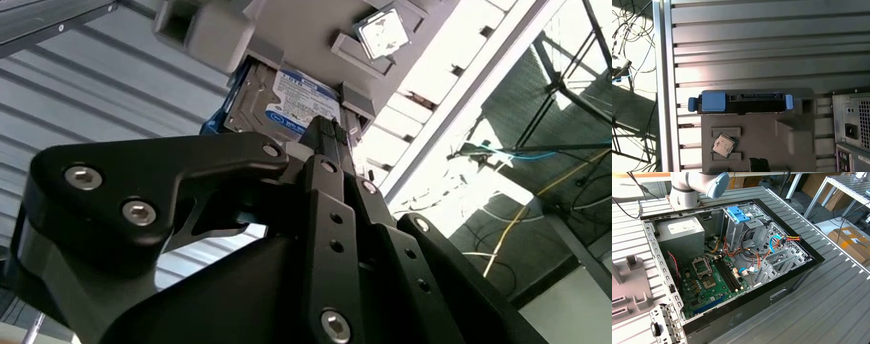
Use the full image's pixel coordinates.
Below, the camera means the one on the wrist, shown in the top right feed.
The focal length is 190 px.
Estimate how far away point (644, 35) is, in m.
1.215
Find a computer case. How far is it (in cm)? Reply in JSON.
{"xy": [869, 121], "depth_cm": 28.3}
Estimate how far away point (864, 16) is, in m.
0.381
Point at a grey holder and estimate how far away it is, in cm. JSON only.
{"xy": [797, 142], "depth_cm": 22.6}
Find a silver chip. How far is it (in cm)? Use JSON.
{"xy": [724, 145], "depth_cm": 34.9}
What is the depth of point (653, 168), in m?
1.196
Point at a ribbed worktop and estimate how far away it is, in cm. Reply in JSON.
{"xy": [759, 34], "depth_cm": 37.7}
